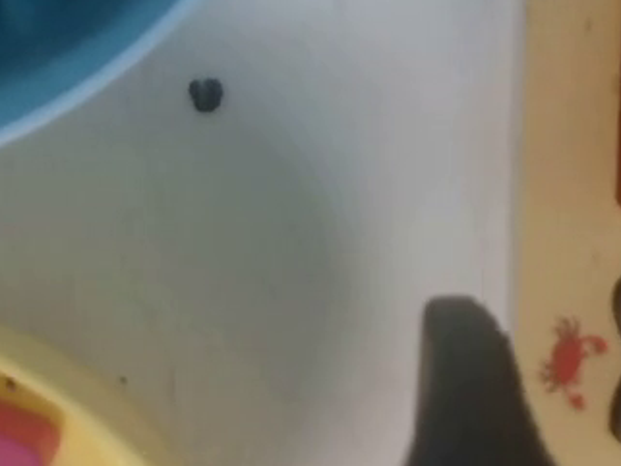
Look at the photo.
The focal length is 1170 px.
1. Compute the depth of the board @ (567, 165) in camera coordinates.
I'd say 16.2 cm.
2. Camera-to-spot at pixel (329, 393) range?
It's 17.1 cm away.
3. Depth of the spot at pixel (283, 389) from the viewer?
Around 17.1 cm.
4. Depth of the spot at pixel (304, 407) from the viewer?
About 17.1 cm from the camera.
5. For the log: distance between the board @ (567, 165) and the spot at pixel (380, 223)?
roughly 2.7 cm
6. Has the spot at pixel (273, 57) got more than 7 cm of space between it and the camera?
Yes.
7. What's the depth of the spot at pixel (43, 234) in this frame?
Looks like 16.7 cm.
